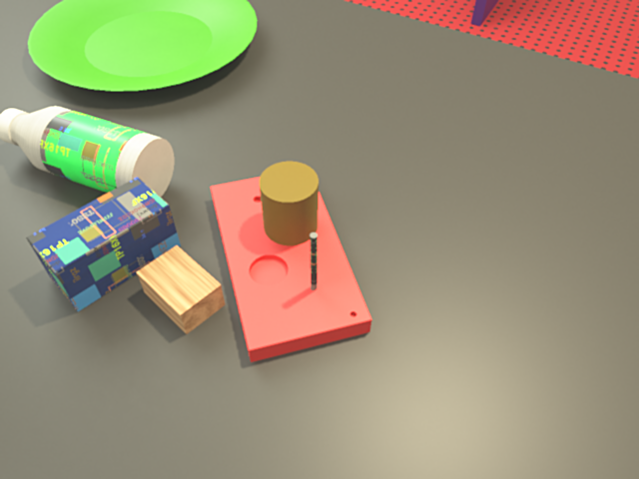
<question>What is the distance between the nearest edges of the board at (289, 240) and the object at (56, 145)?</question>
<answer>4.2 centimeters</answer>
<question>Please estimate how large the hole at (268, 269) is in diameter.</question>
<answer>2.8 centimeters</answer>
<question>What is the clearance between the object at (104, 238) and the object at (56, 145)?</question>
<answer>0.5 centimeters</answer>
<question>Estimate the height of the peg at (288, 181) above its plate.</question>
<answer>4.7 centimeters</answer>
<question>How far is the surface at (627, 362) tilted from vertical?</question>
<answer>90 degrees</answer>
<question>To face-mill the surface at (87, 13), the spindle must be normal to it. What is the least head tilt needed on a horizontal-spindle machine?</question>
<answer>68 degrees</answer>
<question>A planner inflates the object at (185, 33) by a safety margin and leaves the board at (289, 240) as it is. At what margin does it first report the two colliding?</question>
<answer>14.5 centimeters</answer>
